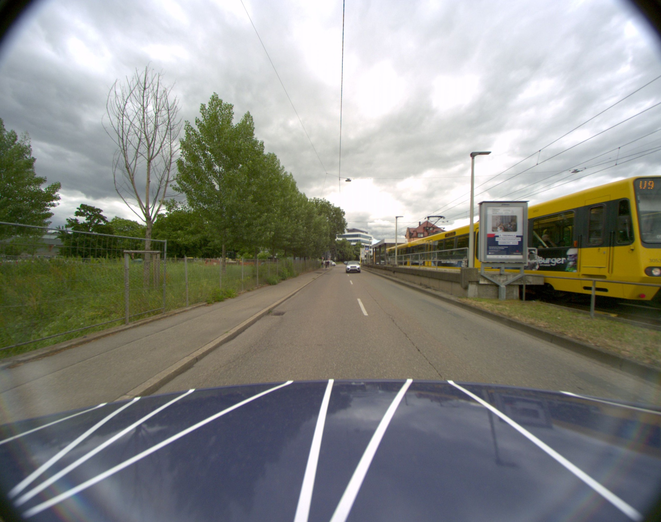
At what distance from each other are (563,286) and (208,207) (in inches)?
610

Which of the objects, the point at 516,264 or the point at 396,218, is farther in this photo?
the point at 396,218

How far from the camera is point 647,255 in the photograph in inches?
216

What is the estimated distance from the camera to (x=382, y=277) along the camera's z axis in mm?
21111

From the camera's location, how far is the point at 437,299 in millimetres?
8978

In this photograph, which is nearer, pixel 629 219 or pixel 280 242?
pixel 629 219

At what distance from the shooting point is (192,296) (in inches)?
308

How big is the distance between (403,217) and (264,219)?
11.7 m

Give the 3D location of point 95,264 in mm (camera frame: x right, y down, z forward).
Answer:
(-13473, 77, 13245)

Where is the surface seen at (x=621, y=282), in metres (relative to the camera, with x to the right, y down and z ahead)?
(7.09, 0.46, 5.68)

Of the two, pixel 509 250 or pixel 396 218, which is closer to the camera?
pixel 509 250

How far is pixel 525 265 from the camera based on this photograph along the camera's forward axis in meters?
7.47

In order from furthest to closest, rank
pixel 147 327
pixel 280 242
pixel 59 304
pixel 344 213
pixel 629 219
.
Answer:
pixel 344 213
pixel 280 242
pixel 59 304
pixel 629 219
pixel 147 327

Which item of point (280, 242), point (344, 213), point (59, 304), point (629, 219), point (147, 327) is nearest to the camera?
point (147, 327)

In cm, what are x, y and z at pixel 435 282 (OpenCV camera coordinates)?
(474, 85, 1058)

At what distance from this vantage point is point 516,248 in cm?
748

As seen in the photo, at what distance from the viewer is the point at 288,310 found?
821 cm

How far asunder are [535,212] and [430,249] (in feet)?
31.2

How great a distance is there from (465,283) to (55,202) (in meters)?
25.7

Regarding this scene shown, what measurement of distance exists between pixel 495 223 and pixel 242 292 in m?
10.5

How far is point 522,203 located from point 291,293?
998cm

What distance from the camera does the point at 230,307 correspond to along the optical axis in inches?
330

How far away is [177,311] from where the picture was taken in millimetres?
7357
